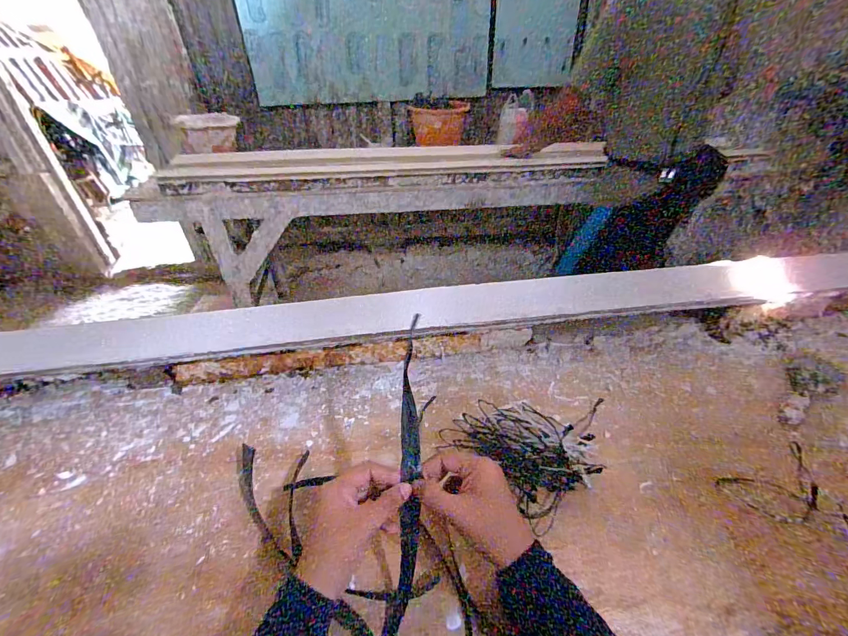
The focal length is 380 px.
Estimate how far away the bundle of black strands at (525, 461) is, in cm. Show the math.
Endpoints: (438, 448), (593, 448)
Physical size ≈ 19.8 cm
Size in pixels = 593 - 438 = 155 px
Depth = focal length · physical size / size in pixels = 380 · 19.8 / 155 = 48.5 cm
